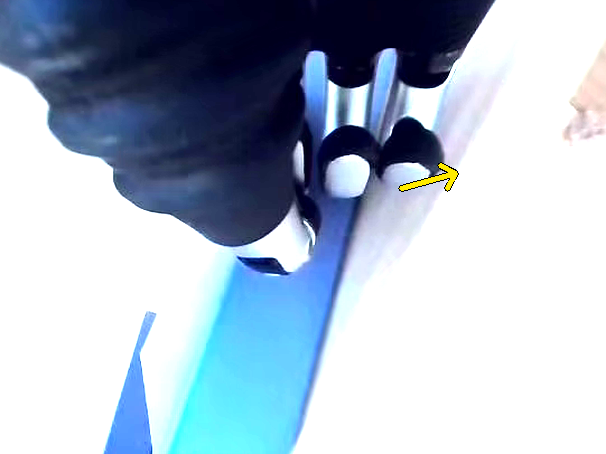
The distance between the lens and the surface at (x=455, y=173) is 0.12 meters.
